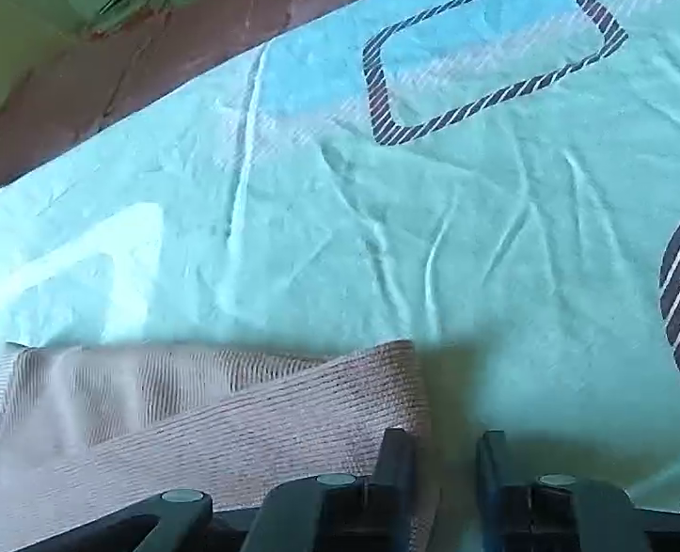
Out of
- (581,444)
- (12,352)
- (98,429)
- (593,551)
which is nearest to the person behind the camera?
(593,551)

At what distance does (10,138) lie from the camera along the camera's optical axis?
1560mm

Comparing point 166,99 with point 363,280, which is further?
point 166,99

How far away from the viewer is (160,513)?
88 mm

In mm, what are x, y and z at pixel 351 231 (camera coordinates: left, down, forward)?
(-4, -15, 236)

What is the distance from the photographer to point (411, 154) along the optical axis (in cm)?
25.0

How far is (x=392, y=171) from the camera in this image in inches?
9.77

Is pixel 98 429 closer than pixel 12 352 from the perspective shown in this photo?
Yes

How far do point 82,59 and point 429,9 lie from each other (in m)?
1.720

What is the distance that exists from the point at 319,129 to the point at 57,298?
0.143 meters

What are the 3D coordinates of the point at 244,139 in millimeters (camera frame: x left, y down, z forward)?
(46, -63, 323)

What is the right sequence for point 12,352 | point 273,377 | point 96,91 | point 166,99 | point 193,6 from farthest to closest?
1. point 193,6
2. point 96,91
3. point 166,99
4. point 12,352
5. point 273,377

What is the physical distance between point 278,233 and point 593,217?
0.114 meters

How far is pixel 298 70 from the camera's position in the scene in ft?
1.152

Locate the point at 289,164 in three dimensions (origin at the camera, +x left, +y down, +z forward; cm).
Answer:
(2.1, -4.6, 28.7)

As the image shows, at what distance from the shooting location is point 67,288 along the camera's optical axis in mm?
312

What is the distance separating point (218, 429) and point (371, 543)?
0.103 meters

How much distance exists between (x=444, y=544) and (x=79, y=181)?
0.330 metres

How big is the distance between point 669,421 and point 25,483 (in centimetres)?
20.1

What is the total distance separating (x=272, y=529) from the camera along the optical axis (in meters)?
0.083

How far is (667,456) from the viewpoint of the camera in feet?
0.440

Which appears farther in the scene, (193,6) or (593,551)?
(193,6)

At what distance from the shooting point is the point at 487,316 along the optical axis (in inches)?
7.24
